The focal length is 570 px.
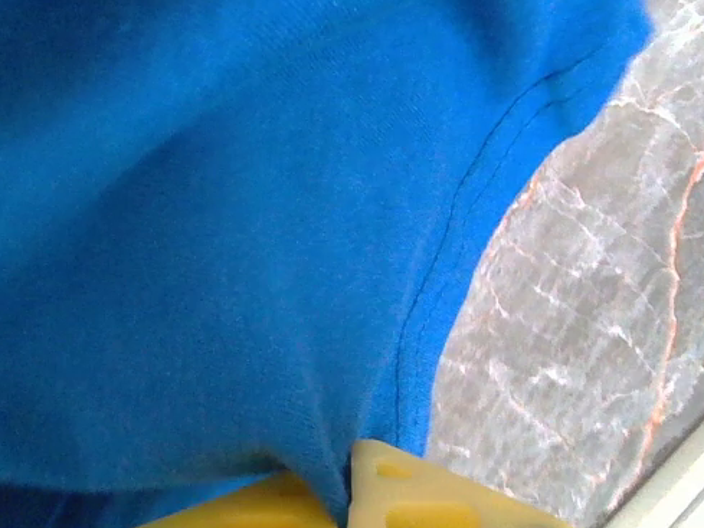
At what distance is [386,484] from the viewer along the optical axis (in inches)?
3.05

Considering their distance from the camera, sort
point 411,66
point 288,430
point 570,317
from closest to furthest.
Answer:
1. point 288,430
2. point 411,66
3. point 570,317

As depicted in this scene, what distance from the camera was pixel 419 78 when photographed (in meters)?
0.115

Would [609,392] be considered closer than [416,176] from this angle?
No

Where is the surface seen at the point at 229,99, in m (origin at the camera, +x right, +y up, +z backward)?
(-0.021, 0.028, -0.096)

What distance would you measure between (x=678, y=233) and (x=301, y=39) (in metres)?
0.140

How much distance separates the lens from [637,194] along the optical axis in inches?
6.61

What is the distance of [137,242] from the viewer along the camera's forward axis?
0.092m

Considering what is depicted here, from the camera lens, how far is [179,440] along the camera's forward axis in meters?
0.091

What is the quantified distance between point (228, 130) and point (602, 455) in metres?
0.157

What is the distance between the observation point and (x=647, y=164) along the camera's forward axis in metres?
0.168

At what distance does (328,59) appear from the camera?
0.104m

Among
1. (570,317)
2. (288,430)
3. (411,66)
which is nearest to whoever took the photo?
(288,430)

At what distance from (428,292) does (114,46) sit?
0.081 m

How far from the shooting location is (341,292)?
10.8 centimetres

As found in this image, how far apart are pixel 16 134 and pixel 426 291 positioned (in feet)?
0.282

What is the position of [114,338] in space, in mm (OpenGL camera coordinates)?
(-39, -12, -91)

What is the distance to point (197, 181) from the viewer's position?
95mm

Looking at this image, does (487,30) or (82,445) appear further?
(487,30)

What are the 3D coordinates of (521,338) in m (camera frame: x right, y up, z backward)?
(0.047, -0.021, -0.158)

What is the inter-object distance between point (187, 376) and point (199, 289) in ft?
0.047

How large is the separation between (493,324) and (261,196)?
81 millimetres
